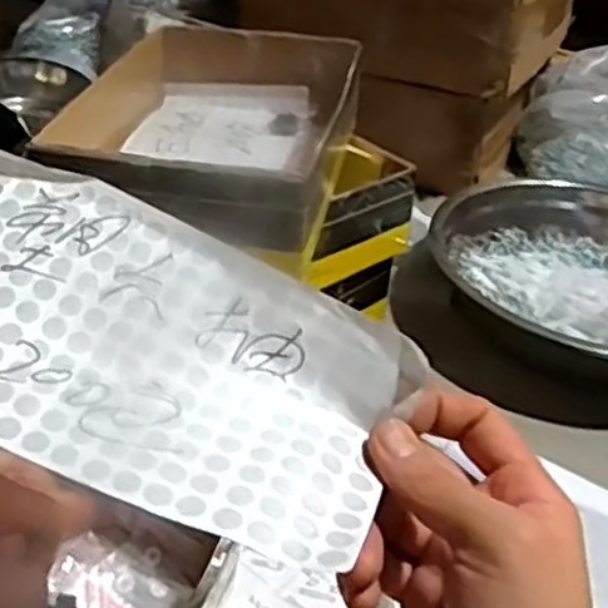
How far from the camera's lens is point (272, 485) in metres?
0.300

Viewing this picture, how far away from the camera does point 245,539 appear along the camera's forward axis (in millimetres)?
277

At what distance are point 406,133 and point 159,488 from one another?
0.640 metres

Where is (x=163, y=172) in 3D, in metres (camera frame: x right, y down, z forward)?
(-0.080, -0.075, 0.462)

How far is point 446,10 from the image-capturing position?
2.531 feet

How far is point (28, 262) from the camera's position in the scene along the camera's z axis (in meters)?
0.339

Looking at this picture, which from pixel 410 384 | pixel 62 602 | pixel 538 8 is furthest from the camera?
pixel 538 8

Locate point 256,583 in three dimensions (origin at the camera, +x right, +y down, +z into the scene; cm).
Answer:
(-2.9, 15.7, 50.1)

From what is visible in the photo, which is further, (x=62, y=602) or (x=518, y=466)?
(x=62, y=602)

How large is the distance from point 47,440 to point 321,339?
11.6cm

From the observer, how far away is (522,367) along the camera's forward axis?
0.730m

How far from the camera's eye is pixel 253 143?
60.5 cm

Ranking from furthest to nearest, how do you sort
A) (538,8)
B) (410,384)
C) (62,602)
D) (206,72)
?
(538,8) > (206,72) > (62,602) > (410,384)

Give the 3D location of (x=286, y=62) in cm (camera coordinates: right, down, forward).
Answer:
(-1.4, -19.7, 65.9)

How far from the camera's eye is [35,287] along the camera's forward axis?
13.22 inches

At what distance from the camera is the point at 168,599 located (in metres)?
0.473

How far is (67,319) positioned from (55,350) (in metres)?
0.014

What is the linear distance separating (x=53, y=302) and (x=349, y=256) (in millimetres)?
318

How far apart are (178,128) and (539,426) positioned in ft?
1.119

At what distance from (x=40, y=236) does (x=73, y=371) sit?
63mm

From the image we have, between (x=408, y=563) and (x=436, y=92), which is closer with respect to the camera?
(x=408, y=563)

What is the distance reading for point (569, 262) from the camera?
0.756 metres

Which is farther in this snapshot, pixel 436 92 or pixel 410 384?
pixel 436 92
